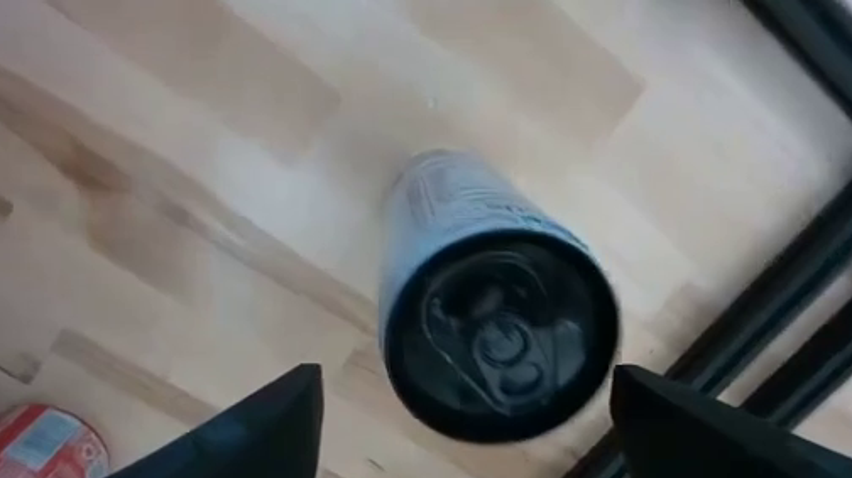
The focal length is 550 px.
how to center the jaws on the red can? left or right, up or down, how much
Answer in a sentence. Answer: The planar move that aligns the end effector with the red can is 201 millimeters to the left and 107 millimeters down.
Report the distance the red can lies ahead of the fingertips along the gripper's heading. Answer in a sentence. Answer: The fingertips would come level with the red can after a forward move of 121 millimeters.
